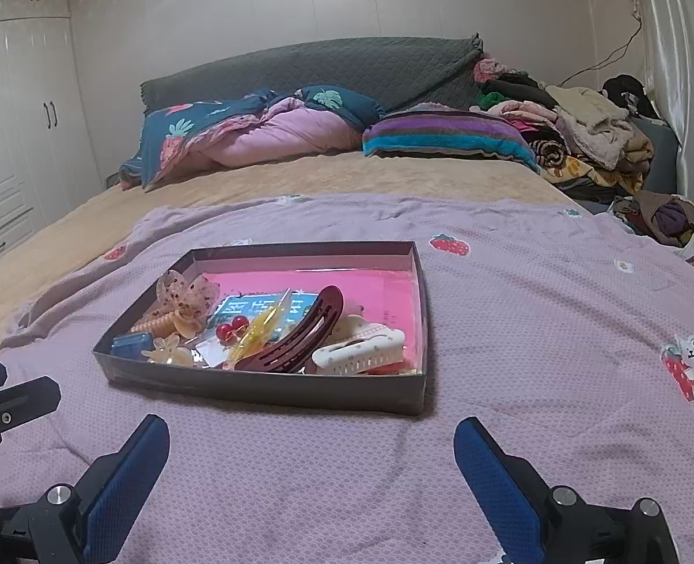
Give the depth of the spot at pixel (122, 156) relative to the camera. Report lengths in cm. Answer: It's roughly 225.6 cm from the lens.
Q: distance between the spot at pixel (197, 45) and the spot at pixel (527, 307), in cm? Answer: About 252.1 cm, straight-line.
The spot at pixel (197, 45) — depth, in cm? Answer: 184.6 cm from the camera.
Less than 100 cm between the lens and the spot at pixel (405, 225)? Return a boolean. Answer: true
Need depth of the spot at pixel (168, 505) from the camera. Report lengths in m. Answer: 0.173 m, roughly.
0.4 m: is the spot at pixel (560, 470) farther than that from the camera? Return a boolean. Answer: false
